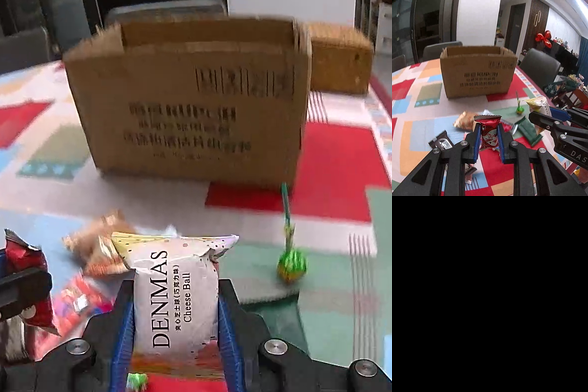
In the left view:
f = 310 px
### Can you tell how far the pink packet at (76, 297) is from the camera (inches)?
9.2 in

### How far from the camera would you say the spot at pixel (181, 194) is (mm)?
326 mm

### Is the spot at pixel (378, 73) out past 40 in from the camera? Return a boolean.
True

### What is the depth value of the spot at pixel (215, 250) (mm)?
106 mm

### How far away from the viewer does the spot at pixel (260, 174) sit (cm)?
30.5 cm

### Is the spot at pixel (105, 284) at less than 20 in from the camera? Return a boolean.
True

